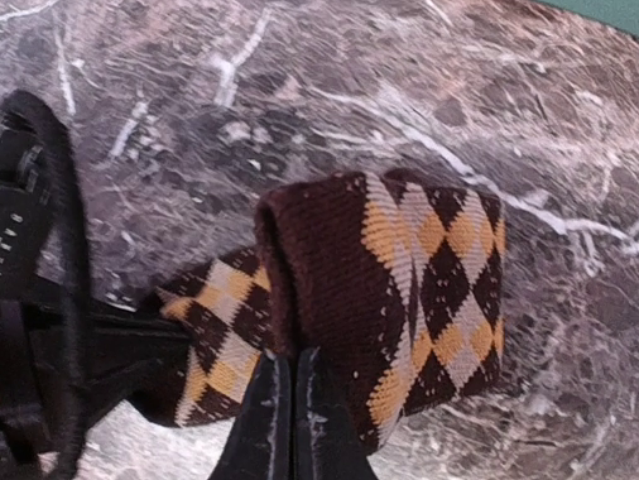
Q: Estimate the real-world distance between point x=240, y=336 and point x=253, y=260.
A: ~3.6 centimeters
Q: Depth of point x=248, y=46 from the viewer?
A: Roughly 22.9 centimeters from the viewpoint.
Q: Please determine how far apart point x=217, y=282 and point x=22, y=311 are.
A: Best guess: 9.0 centimeters.
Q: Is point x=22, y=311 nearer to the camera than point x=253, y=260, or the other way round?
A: It looks like point x=22, y=311 is nearer.
